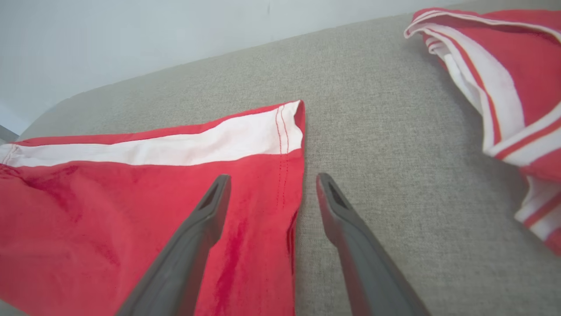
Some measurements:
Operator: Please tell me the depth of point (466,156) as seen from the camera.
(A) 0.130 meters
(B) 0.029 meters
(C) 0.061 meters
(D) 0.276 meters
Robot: (A) 0.130 meters
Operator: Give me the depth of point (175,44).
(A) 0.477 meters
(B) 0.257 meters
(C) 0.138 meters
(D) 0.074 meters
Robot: (A) 0.477 meters
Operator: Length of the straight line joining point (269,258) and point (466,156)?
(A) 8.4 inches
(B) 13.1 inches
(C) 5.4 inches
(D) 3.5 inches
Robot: (C) 5.4 inches
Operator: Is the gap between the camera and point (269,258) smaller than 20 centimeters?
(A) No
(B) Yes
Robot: (B) Yes
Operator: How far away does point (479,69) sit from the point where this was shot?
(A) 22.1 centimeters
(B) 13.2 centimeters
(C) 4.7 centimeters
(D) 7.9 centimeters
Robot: (B) 13.2 centimeters
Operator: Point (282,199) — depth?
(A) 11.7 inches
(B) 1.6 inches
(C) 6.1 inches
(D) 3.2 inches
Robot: (C) 6.1 inches
